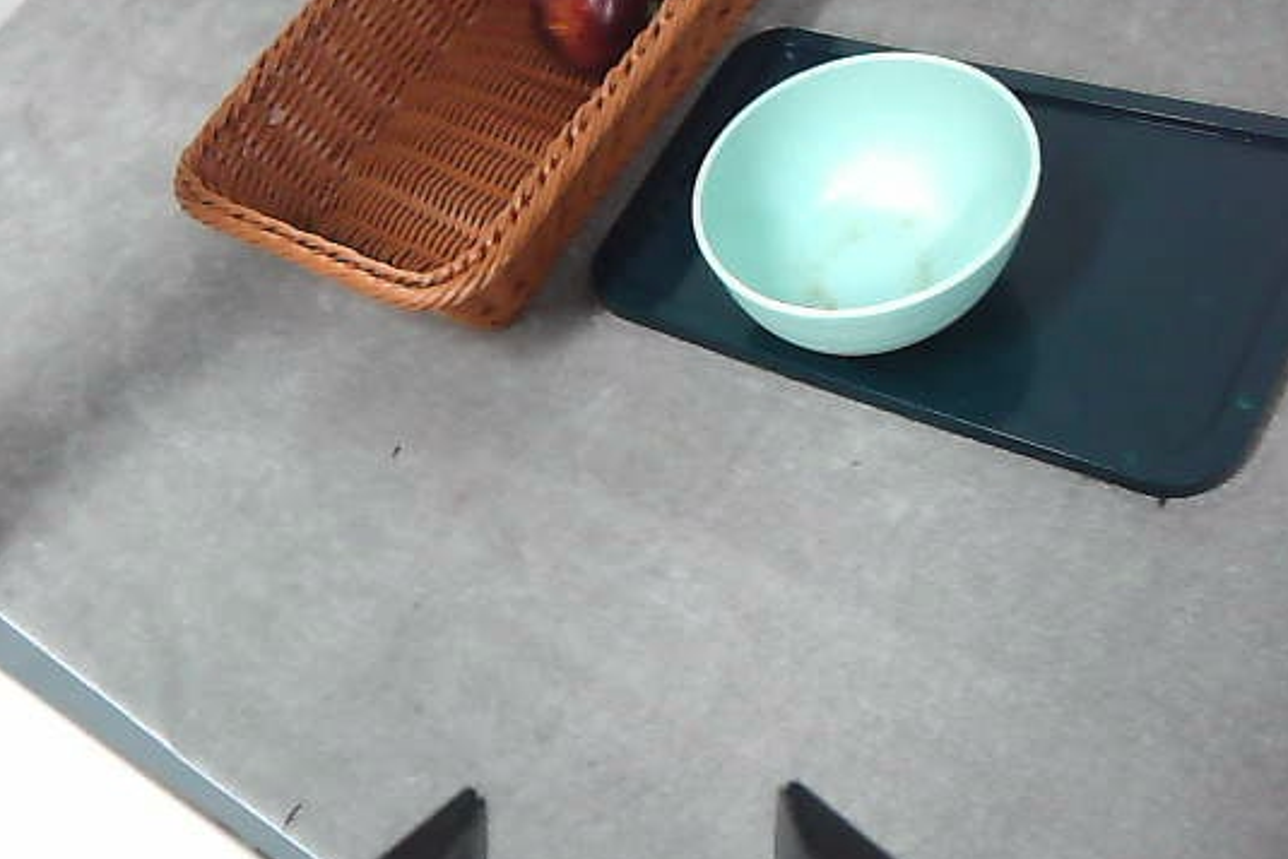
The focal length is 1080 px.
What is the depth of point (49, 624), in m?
0.488
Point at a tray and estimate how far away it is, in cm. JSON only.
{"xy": [1127, 354], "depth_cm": 38.9}
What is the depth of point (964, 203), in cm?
41.7
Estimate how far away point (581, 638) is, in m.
0.407
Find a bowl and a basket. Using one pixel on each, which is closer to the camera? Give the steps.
Bowl: pixel (865, 193), depth ≈ 43.9 cm
Basket: pixel (405, 145), depth ≈ 54.5 cm
Comparison: 43.9 < 54.5
Closer: bowl
